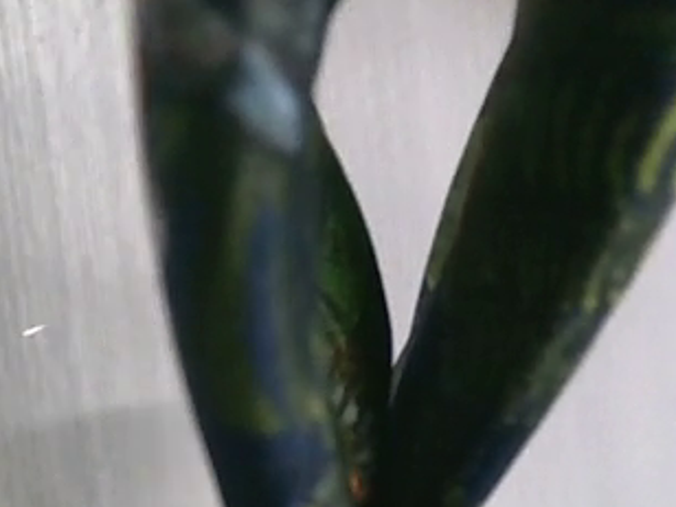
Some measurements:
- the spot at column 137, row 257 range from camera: 7.8 in
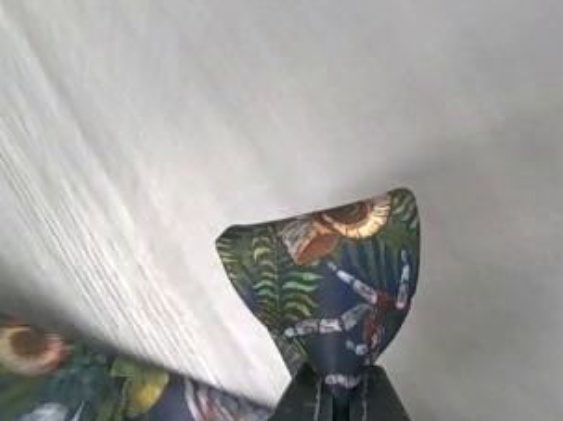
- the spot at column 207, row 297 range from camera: 8.6 in
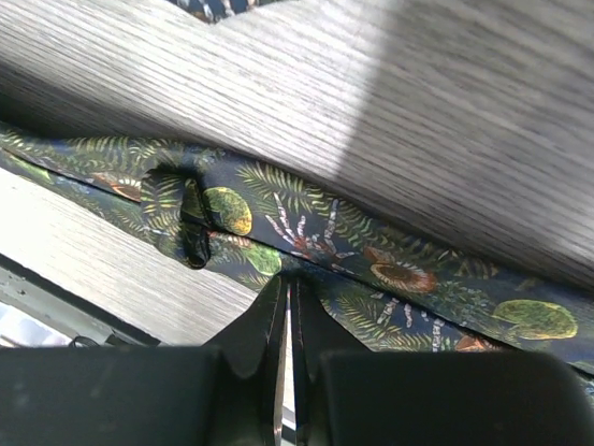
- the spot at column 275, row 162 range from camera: 4.4 in
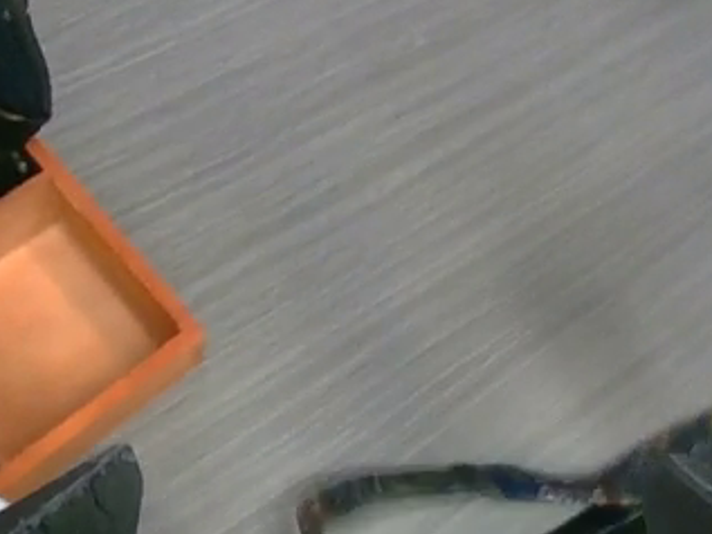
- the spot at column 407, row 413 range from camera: 16.0 in
